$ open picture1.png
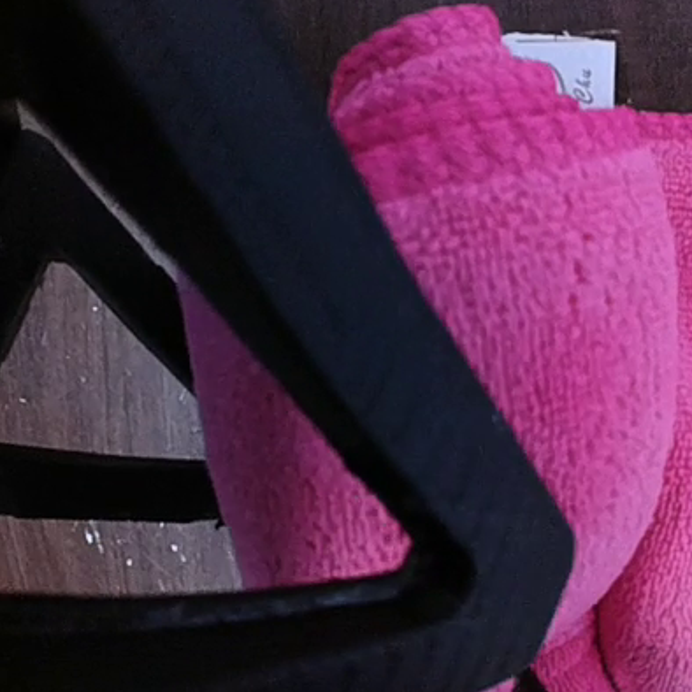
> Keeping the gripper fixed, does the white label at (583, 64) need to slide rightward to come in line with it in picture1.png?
No.
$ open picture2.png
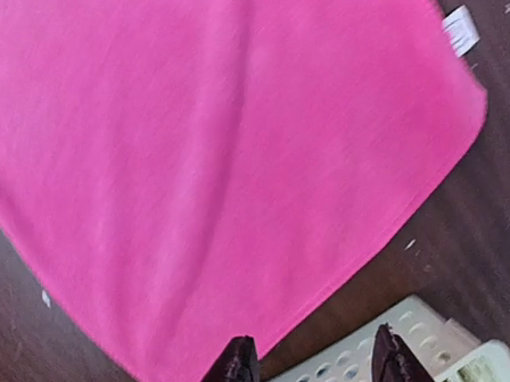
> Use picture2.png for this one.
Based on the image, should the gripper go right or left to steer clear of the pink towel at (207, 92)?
right
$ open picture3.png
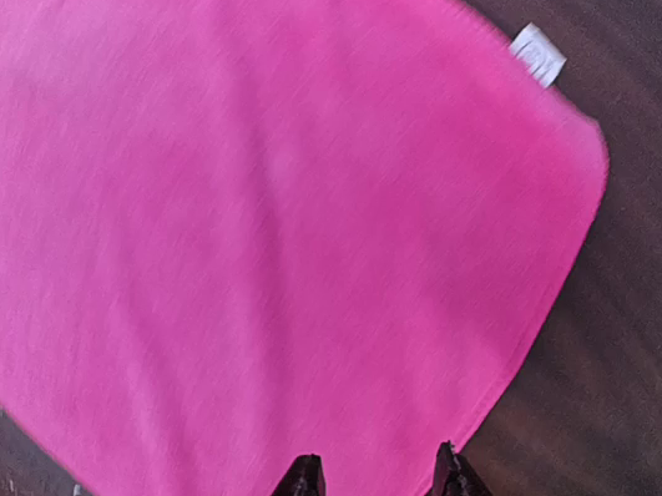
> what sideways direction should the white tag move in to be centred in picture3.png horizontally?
left
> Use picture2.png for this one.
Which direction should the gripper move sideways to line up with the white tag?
right
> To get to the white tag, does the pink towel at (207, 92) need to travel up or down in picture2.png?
up
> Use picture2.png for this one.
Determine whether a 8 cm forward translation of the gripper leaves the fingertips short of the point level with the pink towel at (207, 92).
Yes.
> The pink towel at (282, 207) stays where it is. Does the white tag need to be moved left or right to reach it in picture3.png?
left
